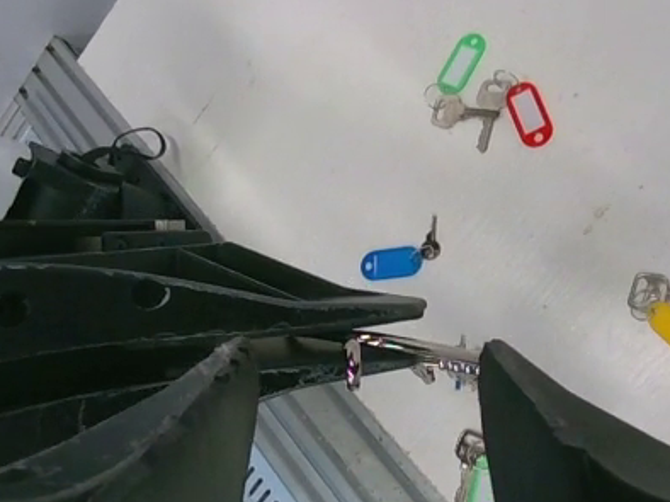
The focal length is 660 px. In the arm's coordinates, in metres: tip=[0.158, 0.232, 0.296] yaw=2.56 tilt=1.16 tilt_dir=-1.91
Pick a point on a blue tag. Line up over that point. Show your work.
Blue tag: at (385, 264)
Going straight down, the gripper lands at: (603, 394)
Offset right in the image ≈ -0.145 m
Offset up in the image ≈ 0.094 m
Image right, in the arm's axes = (cos(yaw), sin(yaw)) = (cos(2.56), sin(2.56)) = (-0.836, 0.549)
Image up, in the arm's axes = (-sin(yaw), cos(yaw)) = (-0.549, -0.836)
Move = offset right × image right + offset up × image up = -0.145 × (-0.836, 0.549) + 0.094 × (-0.549, -0.836) = (0.070, -0.158) m
New position = tip + move = (0.158, 0.232) + (0.070, -0.158) = (0.228, 0.074) m
Length of the move = √(0.070² + (-0.158)²) = 0.173 m
Lined up before the move (within 0.02 m)? 0.173 ≥ 0.02, so no
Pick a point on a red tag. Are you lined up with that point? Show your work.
Red tag: at (529, 114)
Going straight down, the gripper lands at: (603, 394)
Offset right in the image ≈ -0.035 m
Offset up in the image ≈ 0.185 m
Image right, in the arm's axes = (cos(yaw), sin(yaw)) = (cos(2.56), sin(2.56)) = (-0.836, 0.549)
Image up, in the arm's axes = (-sin(yaw), cos(yaw)) = (-0.549, -0.836)
Move = offset right × image right + offset up × image up = -0.035 × (-0.836, 0.549) + 0.185 × (-0.549, -0.836) = (-0.072, -0.174) m
New position = tip + move = (0.158, 0.232) + (-0.072, -0.174) = (0.086, 0.058) m
Length of the move = √((-0.072)² + (-0.174)²) = 0.188 m
Lined up (within 0.02 m)? 0.188 ≥ 0.02, so no
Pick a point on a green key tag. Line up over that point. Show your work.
Green key tag: at (468, 51)
Going straight down, the gripper lands at: (603, 394)
Offset right in the image ≈ -0.077 m
Offset up in the image ≈ 0.245 m
Image right, in the arm's axes = (cos(yaw), sin(yaw)) = (cos(2.56), sin(2.56)) = (-0.836, 0.549)
Image up, in the arm's axes = (-sin(yaw), cos(yaw)) = (-0.549, -0.836)
Move = offset right × image right + offset up × image up = -0.077 × (-0.836, 0.549) + 0.245 × (-0.549, -0.836) = (-0.070, -0.247) m
New position = tip + move = (0.158, 0.232) + (-0.070, -0.247) = (0.088, -0.015) m
Length of the move = √((-0.070)² + (-0.247)²) = 0.257 m
Lined up before the move (within 0.02 m)? 0.257 ≥ 0.02, so no
